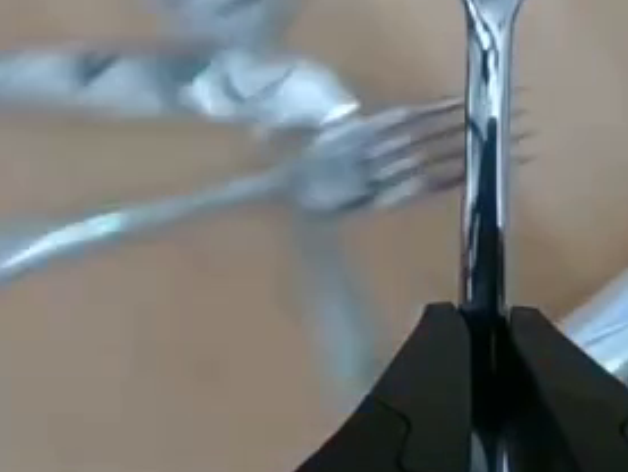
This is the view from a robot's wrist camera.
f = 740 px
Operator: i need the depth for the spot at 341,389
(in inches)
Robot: roughly 8.9 inches
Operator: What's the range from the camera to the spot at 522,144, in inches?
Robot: roughly 8.6 inches
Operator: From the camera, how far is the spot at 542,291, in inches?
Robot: roughly 8.7 inches
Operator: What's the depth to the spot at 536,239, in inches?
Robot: roughly 8.7 inches
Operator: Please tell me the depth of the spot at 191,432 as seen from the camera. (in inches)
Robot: roughly 9.1 inches
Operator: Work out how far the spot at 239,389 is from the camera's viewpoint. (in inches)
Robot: roughly 9.0 inches
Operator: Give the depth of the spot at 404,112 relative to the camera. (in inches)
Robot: roughly 8.6 inches
